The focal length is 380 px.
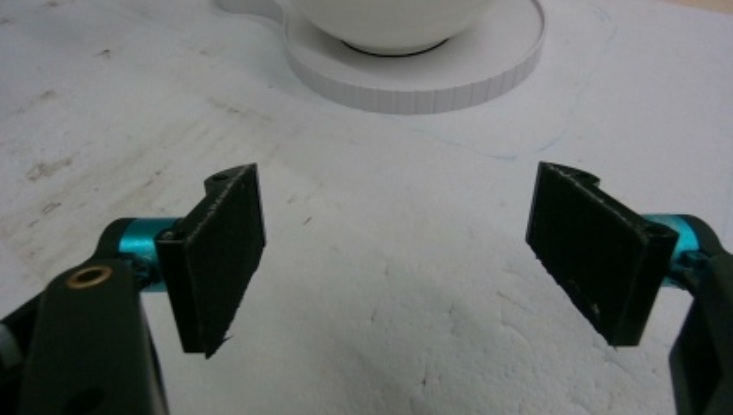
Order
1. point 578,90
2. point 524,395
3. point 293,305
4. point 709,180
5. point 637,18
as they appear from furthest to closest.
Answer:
1. point 637,18
2. point 578,90
3. point 709,180
4. point 293,305
5. point 524,395

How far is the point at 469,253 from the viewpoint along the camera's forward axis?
5.93 inches

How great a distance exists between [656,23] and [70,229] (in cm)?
36.1

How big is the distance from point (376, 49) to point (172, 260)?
0.17 meters

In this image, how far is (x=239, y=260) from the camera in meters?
0.10

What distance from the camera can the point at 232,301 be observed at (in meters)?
0.09

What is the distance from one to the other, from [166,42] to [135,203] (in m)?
0.15

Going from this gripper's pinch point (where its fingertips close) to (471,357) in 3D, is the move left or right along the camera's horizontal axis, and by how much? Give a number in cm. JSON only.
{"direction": "right", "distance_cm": 2.7}

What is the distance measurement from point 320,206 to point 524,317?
0.306 feet

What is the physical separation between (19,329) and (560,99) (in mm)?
233

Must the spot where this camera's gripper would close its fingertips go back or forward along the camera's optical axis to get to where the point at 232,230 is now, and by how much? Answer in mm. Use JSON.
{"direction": "back", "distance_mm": 21}

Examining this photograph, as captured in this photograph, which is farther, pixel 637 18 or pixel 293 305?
pixel 637 18

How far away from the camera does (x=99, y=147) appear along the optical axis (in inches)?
7.89

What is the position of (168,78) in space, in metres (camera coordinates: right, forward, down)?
(-0.125, 0.237, -0.083)

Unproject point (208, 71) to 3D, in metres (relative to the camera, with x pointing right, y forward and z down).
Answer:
(-0.100, 0.239, -0.087)

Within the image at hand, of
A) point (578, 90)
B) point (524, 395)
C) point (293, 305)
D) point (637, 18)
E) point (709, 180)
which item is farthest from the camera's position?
point (637, 18)

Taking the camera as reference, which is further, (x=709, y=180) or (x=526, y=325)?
(x=709, y=180)

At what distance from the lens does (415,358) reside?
0.13m

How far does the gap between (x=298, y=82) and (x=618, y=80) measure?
0.18m

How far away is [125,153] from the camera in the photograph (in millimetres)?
196

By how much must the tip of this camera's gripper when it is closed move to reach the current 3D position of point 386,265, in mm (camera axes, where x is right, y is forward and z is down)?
(-1, 37, 14)

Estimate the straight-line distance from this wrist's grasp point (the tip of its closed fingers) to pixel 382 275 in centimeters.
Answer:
3.8

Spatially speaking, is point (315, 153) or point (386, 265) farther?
point (315, 153)

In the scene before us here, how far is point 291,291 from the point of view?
0.470ft

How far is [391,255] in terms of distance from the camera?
0.15 meters

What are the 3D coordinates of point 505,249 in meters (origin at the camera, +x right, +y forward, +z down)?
(0.057, 0.151, 0.017)

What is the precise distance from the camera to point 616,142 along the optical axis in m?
0.18
